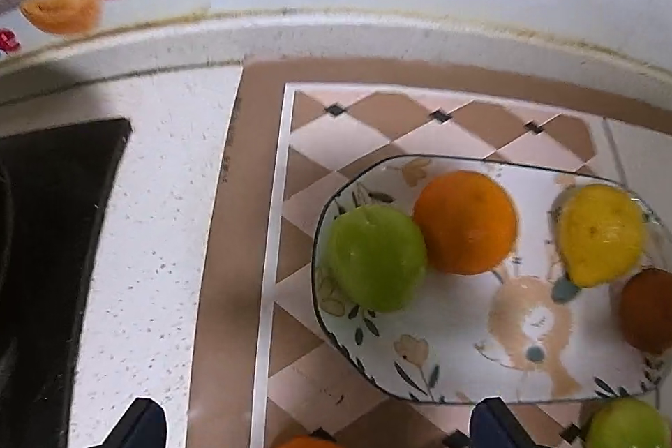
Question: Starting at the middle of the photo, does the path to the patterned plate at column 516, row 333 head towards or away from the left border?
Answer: away from

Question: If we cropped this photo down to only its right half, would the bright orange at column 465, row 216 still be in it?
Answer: yes

